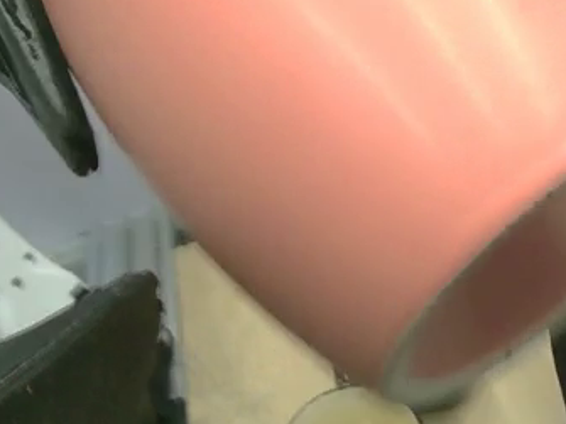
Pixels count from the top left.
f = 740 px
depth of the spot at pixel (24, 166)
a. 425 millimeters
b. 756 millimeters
b. 756 millimeters
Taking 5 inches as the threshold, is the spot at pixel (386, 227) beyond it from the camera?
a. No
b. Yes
a. No
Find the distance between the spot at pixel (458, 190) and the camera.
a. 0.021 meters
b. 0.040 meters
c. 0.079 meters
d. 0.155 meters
c. 0.079 meters
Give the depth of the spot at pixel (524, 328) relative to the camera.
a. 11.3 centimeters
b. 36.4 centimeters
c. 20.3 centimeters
a. 11.3 centimeters
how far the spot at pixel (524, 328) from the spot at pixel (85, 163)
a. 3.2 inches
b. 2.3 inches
a. 3.2 inches
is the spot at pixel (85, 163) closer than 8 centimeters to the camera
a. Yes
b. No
b. No
